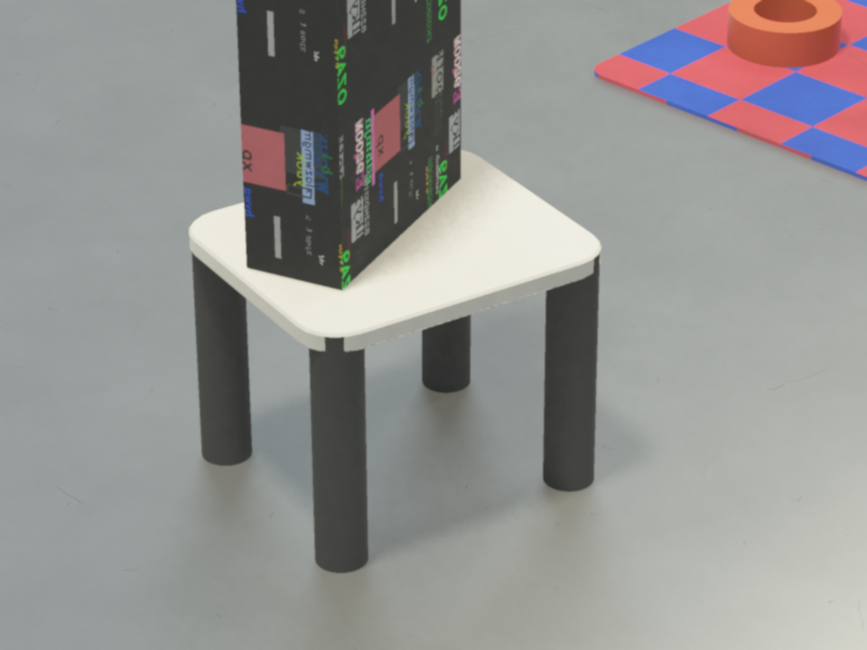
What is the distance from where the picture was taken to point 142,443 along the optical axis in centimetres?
120.6

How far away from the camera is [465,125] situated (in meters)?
1.46

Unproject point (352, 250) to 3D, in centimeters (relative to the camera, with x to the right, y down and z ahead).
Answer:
(-3.0, -2.7, 110.3)

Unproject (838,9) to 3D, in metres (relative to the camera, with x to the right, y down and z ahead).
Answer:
(0.204, -0.159, 1.523)

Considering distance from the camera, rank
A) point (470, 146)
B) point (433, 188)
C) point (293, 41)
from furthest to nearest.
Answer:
1. point (470, 146)
2. point (433, 188)
3. point (293, 41)

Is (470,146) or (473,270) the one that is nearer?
(473,270)

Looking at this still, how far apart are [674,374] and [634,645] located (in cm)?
19.4

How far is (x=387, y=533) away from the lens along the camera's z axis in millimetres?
1149

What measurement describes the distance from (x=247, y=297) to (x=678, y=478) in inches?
7.56

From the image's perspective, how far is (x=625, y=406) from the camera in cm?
122.9

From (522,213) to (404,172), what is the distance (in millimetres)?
54

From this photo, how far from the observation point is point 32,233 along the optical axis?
1.36 metres

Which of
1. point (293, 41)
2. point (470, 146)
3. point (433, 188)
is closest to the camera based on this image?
point (293, 41)

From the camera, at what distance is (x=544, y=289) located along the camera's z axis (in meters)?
1.12

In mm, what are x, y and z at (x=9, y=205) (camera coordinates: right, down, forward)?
(-195, -55, 1386)

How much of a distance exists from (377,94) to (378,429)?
0.17m

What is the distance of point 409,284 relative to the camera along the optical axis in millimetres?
1107

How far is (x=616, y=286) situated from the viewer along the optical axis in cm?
131.7

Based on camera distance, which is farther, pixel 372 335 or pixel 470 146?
pixel 470 146

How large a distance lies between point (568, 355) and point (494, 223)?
5.8 cm

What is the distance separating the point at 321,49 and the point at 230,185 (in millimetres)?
351

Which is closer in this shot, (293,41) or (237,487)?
(293,41)

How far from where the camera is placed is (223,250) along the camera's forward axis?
1131mm
